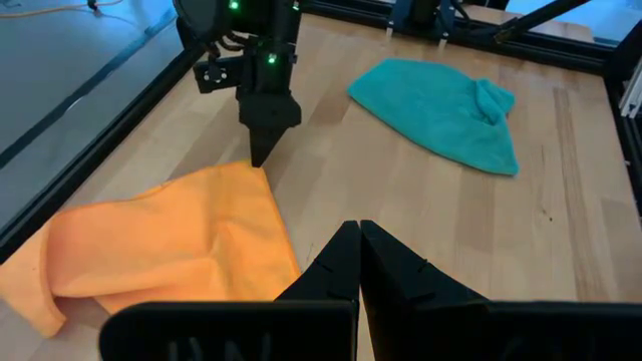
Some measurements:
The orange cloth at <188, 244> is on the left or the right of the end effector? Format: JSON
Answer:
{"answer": "left"}
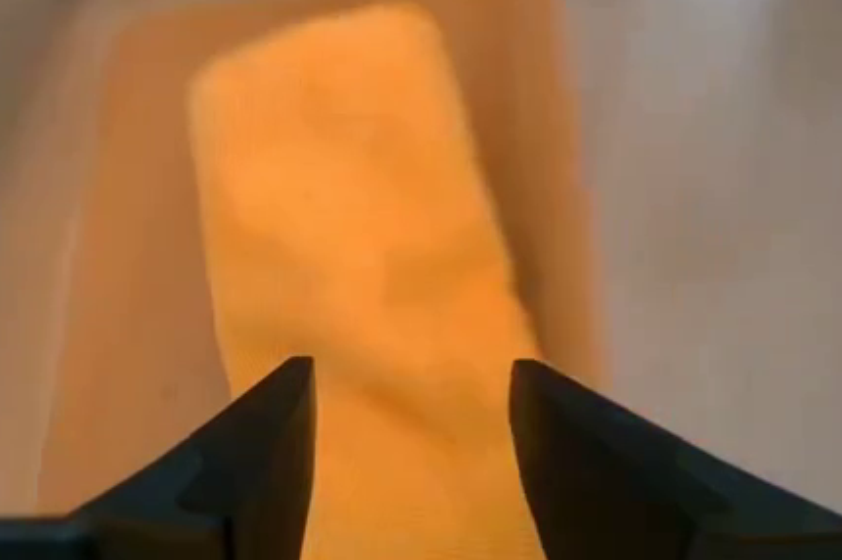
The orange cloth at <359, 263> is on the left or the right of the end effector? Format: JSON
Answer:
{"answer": "left"}
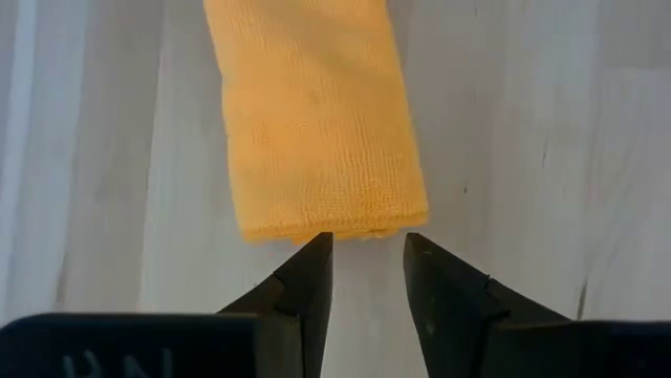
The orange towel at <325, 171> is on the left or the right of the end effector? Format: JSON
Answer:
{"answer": "left"}
